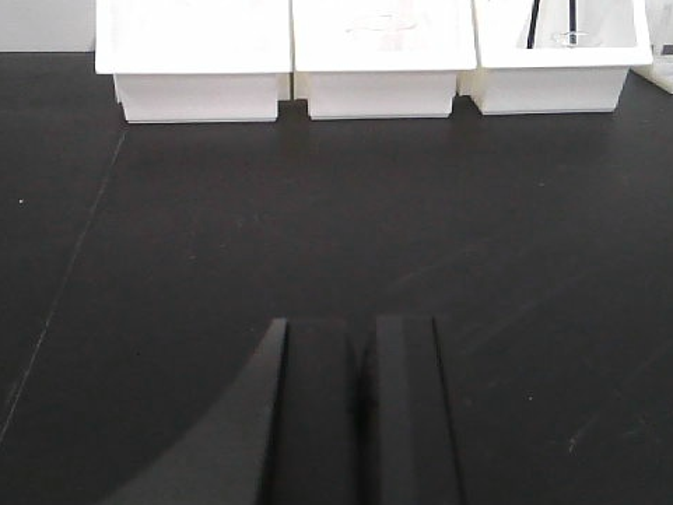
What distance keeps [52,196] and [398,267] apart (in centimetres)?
25.1

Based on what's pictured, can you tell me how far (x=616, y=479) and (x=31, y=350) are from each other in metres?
0.282

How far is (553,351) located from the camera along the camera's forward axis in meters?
0.363

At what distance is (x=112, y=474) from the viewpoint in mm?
300

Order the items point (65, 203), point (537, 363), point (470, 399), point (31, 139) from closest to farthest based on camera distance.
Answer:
1. point (470, 399)
2. point (537, 363)
3. point (65, 203)
4. point (31, 139)

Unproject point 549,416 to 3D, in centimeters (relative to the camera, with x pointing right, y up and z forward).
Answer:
(9.8, -7.5, 32.7)

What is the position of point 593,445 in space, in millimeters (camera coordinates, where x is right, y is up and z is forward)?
(114, -85, 312)

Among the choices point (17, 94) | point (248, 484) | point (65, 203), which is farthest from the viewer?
point (17, 94)

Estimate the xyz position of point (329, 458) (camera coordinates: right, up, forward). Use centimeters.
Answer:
(-0.1, -2.4, 8.4)

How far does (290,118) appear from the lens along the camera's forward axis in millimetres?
616

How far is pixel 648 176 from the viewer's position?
0.530 m

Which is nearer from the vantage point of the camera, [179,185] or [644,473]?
[644,473]

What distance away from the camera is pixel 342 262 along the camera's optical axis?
0.429 m

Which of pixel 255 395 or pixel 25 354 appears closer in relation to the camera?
pixel 255 395

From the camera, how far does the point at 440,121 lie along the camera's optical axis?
0.616m

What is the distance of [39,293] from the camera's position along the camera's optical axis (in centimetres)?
40.0

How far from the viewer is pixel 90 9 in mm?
736

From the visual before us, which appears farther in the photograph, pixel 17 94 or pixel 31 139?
pixel 17 94

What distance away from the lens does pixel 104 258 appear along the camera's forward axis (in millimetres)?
429

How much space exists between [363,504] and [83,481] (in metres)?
0.252

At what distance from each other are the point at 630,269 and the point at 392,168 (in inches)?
7.55

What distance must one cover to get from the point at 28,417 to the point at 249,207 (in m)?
0.204

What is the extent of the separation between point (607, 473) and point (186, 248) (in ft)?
0.881
